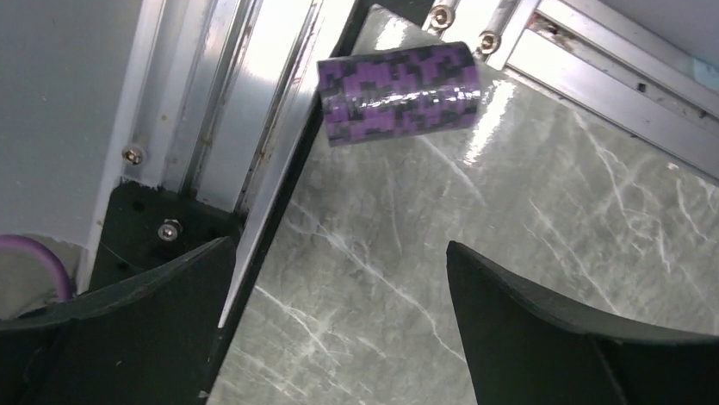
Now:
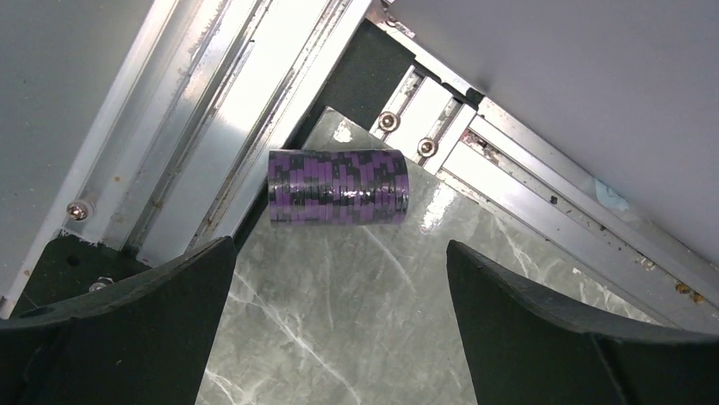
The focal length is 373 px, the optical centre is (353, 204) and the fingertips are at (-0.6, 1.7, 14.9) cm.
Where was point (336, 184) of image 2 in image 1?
[396, 86]
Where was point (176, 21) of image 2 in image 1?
out of view
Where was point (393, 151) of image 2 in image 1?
[455, 43]
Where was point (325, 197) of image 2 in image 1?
[386, 103]
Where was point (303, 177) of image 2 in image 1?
[359, 83]
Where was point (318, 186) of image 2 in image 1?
[376, 91]
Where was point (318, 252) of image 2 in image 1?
[379, 173]
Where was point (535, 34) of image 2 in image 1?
out of view
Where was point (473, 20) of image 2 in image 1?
out of view
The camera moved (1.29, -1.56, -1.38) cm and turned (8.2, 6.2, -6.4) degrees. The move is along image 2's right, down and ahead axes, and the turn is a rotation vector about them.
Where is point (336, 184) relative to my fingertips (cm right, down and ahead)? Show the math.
In image 1: (396, 86)
Lens distortion: small
Corrected for the turn = (396, 86) rotated by (-8.2, -6.2, 6.4) degrees = (364, 146)
Shift in y = 146 - 184 = -38 px
Pixels from centre = 146 - 204 = -58 px
Depth = (focal length * move down - pixels from centre * move ahead) / shift = (373 * (-1.56) - (-58) * (-1.38)) / (-38) = (-581.88 - 80.04) / (-38) = -661.92 / (-38) = 17.4 cm
Right of the camera = (x - centre x) * depth / focal length = (336 - 353) * 17.4 / 373 = -0.8 cm
Down from the camera = (y - centre y) * depth / focal length = (184 - 204) * 17.4 / 373 = -0.9 cm
From the fingertips = (right, down, depth) - fingertips = (-0.8, -0.9, 17.4) - (-0.6, 1.7, 14.9) = (-0.2, -2.6, 2.5) cm
Would the fingertips close on that exact spot? no
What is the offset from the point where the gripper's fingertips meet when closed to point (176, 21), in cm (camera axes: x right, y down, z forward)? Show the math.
In image 1: out of view, so can't triangulate
Depth by eye: about 17.9 cm
Right of the camera: about -8.6 cm
Down from the camera: about -8.9 cm
From the fingertips = (right, down, depth) - fingertips = (-8.6, -8.9, 17.9) - (-0.6, 1.7, 14.9) = (-8.0, -10.6, 3.0) cm
Would the fingertips close on that exact spot? no
